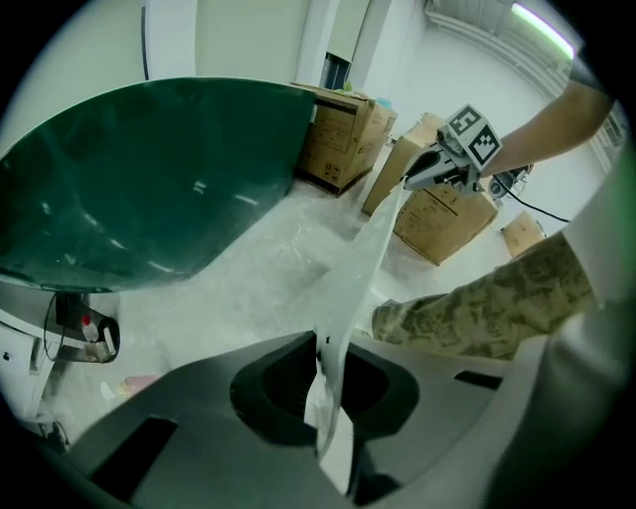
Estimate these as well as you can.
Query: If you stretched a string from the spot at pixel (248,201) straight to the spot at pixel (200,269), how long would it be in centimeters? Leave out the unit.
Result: 32.4
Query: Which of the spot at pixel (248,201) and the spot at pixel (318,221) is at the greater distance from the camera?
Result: spot at pixel (318,221)
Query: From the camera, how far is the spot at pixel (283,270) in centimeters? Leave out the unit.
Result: 57.8
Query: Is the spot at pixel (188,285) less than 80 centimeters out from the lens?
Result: yes
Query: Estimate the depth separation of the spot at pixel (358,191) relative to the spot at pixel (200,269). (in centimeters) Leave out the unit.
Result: 53.5
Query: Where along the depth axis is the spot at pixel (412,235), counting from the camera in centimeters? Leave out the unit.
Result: 76.5
